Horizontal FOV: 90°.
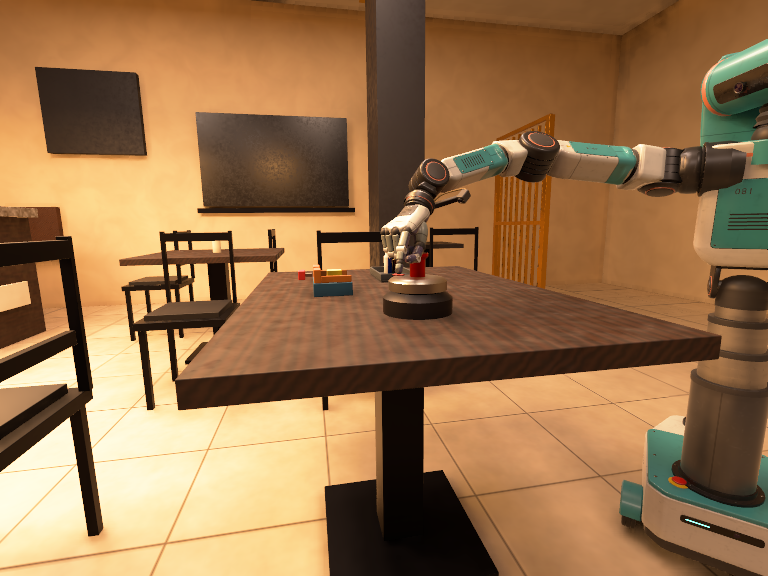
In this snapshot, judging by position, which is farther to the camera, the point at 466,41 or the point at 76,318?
the point at 466,41

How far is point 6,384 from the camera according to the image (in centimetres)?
235.0

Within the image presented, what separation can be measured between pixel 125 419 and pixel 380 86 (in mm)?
2845

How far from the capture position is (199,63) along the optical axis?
14.844 feet

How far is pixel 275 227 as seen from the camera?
4979 millimetres

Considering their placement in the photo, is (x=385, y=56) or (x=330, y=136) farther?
(x=330, y=136)

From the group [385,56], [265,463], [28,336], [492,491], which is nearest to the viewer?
[492,491]

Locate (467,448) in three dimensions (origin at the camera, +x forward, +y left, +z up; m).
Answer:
(1.618, -0.355, -0.682)

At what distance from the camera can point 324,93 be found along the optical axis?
483.9cm

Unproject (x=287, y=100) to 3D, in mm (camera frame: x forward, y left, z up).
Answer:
(4770, 1208, 2348)

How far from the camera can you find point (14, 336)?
319.9 cm

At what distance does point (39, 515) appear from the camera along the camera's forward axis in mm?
1268

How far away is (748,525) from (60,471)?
7.356 ft

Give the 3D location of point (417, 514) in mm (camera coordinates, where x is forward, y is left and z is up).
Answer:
(1116, -98, -664)

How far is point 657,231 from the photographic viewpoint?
198.83 inches

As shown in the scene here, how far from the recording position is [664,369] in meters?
2.459

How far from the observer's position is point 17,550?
1.130m

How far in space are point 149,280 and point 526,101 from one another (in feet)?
17.068

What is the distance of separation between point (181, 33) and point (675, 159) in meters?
5.368

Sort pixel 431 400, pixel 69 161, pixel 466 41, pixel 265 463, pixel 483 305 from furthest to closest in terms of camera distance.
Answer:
pixel 466 41 > pixel 69 161 > pixel 431 400 > pixel 265 463 > pixel 483 305

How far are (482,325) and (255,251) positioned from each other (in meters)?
2.467

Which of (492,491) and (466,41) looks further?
(466,41)

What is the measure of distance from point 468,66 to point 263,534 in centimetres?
565.2
